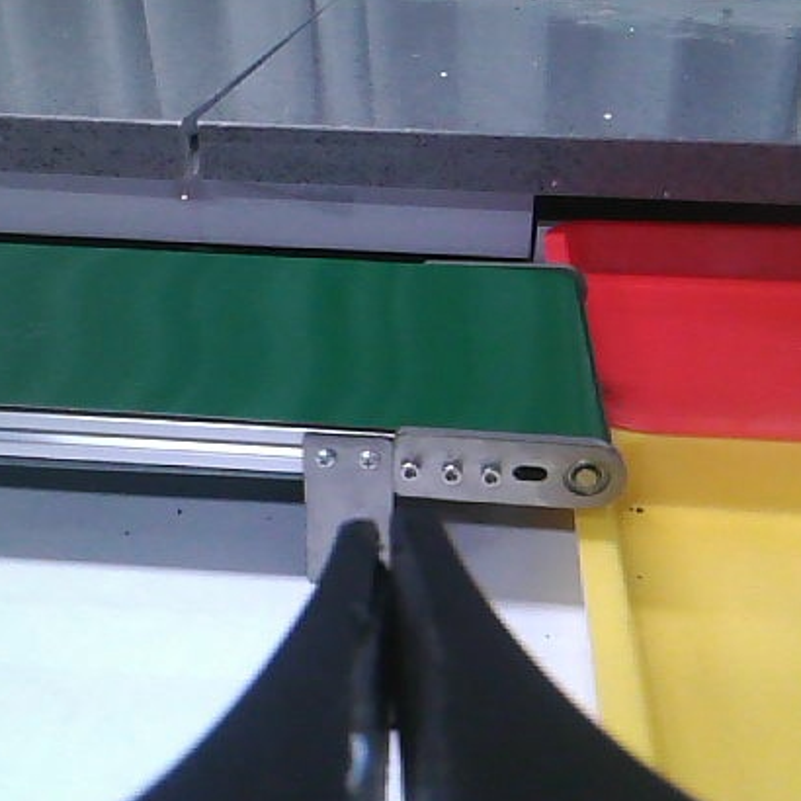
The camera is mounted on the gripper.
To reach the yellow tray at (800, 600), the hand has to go right.
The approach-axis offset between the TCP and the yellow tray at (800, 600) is 21 cm.
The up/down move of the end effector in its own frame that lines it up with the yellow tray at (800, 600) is 15 cm down.
